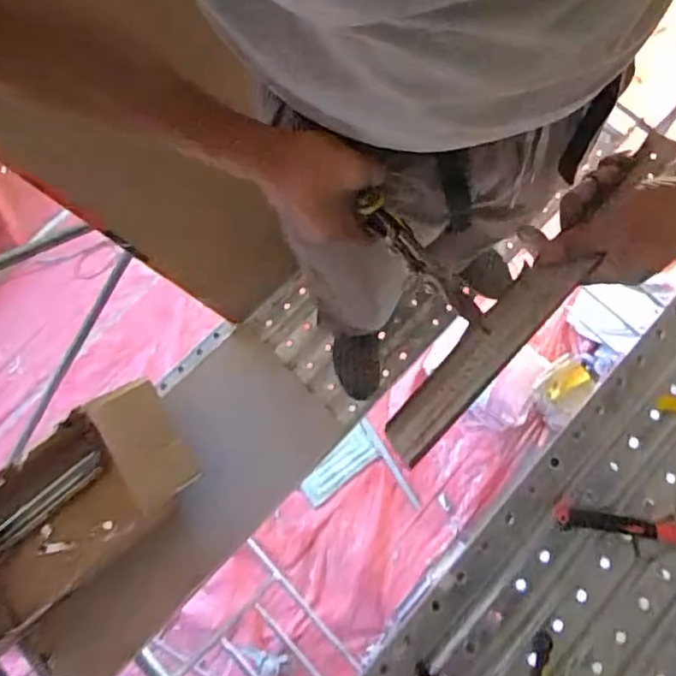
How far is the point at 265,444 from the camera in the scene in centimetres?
134.9

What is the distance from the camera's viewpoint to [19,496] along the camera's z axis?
4.474 feet

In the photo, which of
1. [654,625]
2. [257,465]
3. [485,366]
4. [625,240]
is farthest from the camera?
[257,465]

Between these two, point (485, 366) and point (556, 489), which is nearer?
point (485, 366)

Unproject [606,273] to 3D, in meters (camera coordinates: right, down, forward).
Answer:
(0.205, -0.052, 0.447)

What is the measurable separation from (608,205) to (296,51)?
269mm

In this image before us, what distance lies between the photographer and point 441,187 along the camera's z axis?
0.538 meters

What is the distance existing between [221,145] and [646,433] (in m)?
0.771

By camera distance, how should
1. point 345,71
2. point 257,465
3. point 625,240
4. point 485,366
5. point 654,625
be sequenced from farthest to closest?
1. point 257,465
2. point 654,625
3. point 485,366
4. point 625,240
5. point 345,71

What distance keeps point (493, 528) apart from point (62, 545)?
878mm

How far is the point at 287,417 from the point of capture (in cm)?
136.6

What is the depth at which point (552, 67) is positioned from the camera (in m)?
0.328

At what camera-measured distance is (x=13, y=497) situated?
1362 mm

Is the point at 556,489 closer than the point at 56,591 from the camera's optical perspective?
Yes

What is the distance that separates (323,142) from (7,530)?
3.902 feet

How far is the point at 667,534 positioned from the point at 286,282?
907 millimetres

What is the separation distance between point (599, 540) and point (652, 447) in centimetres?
15.2

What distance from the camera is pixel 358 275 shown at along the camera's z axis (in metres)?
0.729

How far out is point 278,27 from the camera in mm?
344

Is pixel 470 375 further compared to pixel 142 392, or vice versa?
pixel 142 392

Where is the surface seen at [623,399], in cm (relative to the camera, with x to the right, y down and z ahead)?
(44.2, 8.5, 93.9)

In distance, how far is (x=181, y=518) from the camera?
1307mm

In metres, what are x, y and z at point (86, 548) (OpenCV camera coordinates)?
(-0.485, 0.388, 1.386)
